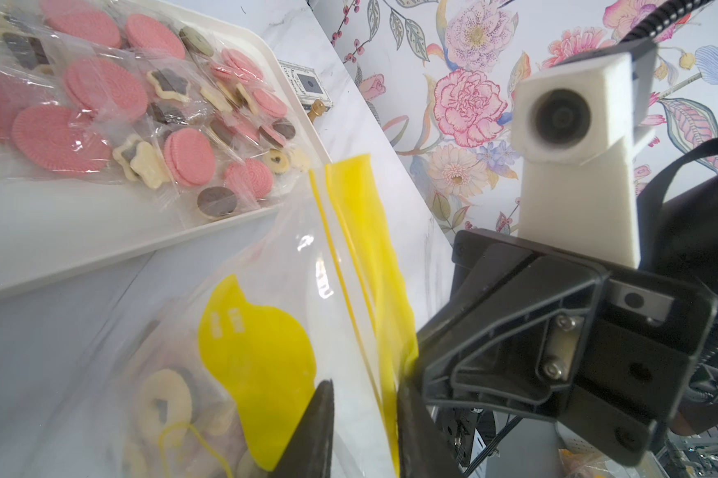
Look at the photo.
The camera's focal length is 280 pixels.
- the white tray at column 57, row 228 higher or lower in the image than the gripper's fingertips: higher
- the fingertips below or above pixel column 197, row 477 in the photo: above
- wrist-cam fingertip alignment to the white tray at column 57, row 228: left by 19.2 centimeters and up by 1.7 centimeters
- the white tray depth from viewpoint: 17.0 centimeters
